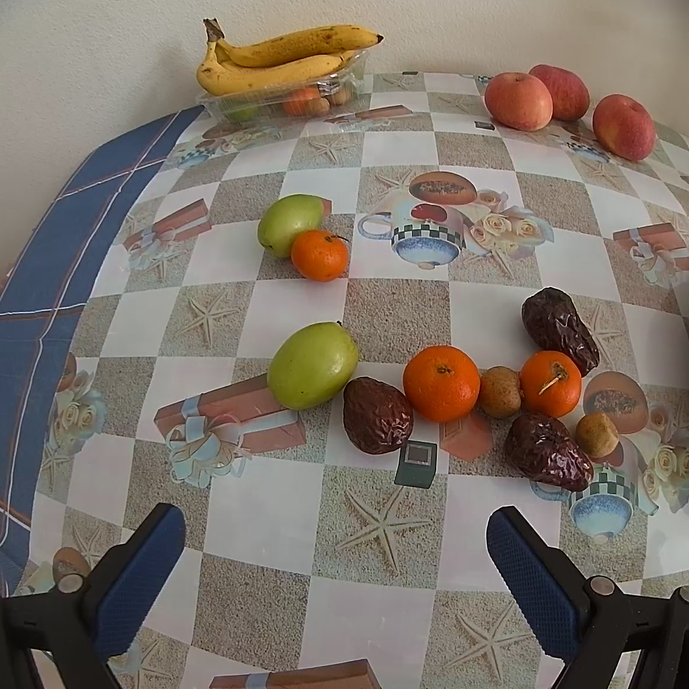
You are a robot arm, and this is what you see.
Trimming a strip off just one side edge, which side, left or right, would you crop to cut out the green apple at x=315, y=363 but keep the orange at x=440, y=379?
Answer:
Left.
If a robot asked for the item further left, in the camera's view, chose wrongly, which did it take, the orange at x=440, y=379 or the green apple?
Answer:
The orange.
